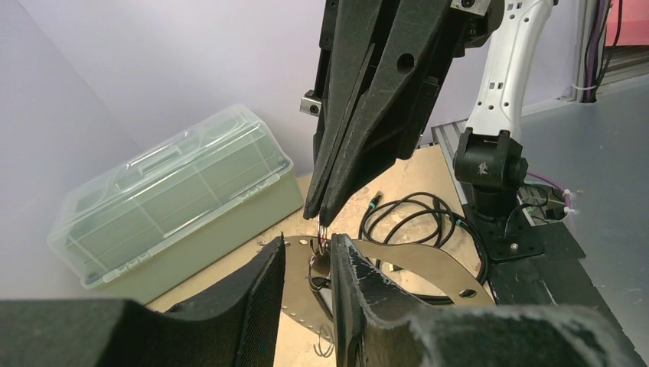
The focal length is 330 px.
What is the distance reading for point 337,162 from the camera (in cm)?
14.3

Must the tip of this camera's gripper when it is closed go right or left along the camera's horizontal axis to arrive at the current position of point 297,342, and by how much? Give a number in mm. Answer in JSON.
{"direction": "left", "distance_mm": 39}

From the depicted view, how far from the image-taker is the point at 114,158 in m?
0.79

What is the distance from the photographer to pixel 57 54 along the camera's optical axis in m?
0.71

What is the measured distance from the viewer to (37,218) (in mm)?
606

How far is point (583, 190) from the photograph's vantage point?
496 mm

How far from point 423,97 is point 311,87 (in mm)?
585

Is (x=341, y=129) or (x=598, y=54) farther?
(x=598, y=54)

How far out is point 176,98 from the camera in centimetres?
76.9

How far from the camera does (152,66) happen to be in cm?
72.5

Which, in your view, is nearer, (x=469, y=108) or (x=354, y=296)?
(x=354, y=296)

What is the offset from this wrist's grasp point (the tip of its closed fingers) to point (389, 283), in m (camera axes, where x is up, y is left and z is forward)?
(-0.003, -0.025, -0.056)

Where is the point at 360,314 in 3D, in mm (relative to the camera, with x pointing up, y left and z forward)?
(-26, -6, 66)

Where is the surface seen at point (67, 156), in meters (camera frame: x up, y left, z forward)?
(0.063, 0.552, 0.684)

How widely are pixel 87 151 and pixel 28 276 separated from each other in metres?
0.28

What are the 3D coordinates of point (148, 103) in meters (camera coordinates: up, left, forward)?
(0.198, 0.435, 0.783)

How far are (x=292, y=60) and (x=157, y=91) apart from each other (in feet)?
1.09

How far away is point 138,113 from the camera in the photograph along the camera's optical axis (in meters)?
0.80

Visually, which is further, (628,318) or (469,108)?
(469,108)

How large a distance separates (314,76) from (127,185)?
0.42 meters

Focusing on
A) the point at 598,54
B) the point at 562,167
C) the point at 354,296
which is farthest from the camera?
the point at 598,54

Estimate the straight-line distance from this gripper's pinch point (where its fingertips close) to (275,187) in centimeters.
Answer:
50.0

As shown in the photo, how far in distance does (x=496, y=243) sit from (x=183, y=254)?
535 mm

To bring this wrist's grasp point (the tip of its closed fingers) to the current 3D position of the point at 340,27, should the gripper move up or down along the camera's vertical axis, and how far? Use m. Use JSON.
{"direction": "up", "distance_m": 0.097}

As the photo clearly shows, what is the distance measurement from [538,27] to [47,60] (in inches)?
35.82

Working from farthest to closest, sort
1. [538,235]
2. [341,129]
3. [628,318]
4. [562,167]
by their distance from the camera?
[562,167]
[538,235]
[628,318]
[341,129]

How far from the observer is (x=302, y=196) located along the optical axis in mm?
737
